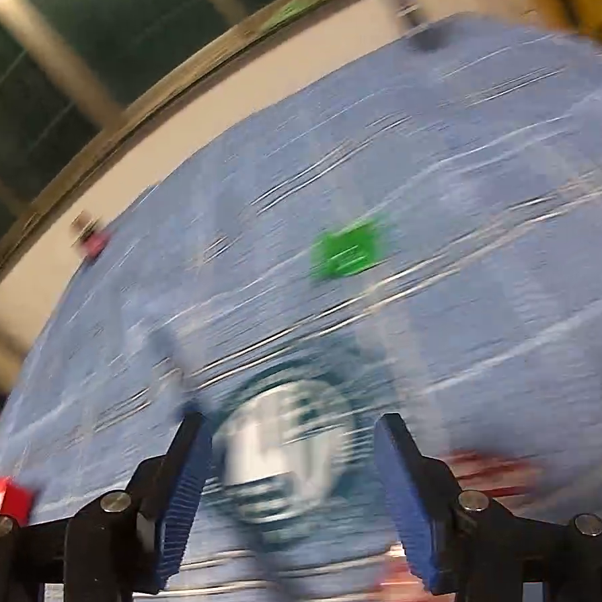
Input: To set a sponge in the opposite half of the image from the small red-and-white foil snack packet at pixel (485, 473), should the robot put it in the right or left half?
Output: Left
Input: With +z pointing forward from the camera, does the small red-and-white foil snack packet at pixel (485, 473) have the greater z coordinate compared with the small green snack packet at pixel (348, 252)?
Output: No
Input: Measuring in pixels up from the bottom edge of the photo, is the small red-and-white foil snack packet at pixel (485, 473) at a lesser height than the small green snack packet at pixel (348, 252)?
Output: Yes
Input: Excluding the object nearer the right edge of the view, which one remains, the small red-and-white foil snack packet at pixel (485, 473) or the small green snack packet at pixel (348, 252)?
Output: The small green snack packet
